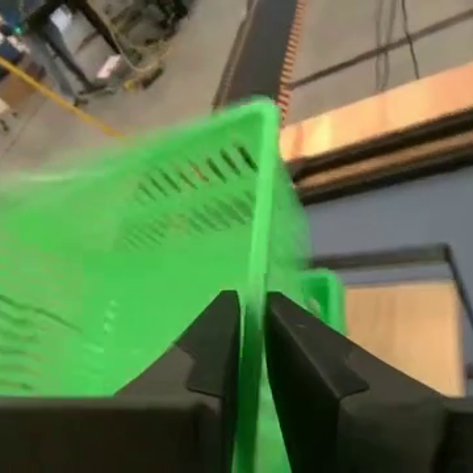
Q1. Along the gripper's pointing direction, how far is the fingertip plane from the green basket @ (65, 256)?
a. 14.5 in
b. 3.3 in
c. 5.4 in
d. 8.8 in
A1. c. 5.4 in

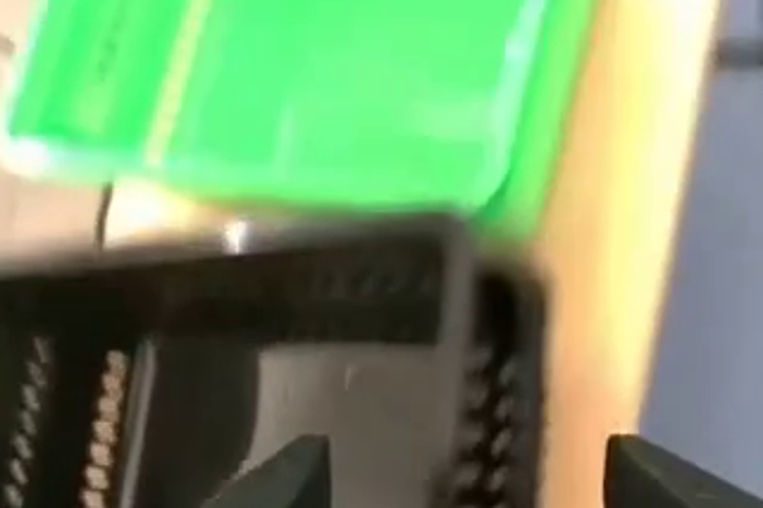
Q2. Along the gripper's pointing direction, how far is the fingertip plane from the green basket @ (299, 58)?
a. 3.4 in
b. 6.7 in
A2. b. 6.7 in

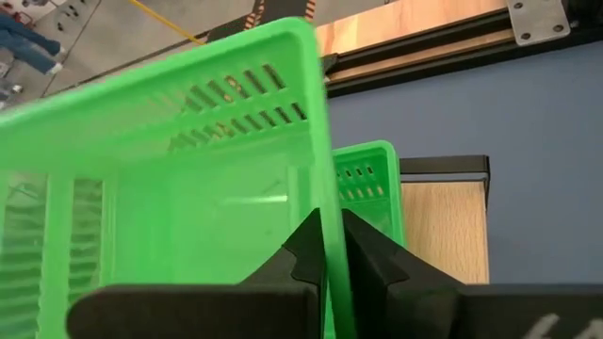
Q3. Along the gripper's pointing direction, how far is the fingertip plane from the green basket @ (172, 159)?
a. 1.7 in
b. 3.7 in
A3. b. 3.7 in

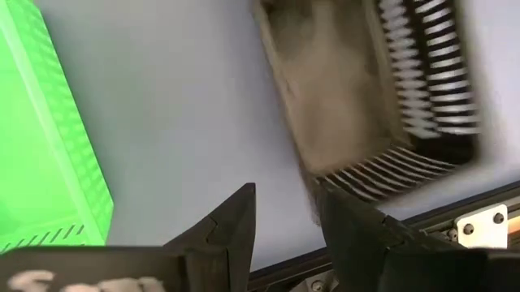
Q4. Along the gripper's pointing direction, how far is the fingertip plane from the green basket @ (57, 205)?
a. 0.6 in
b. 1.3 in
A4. b. 1.3 in

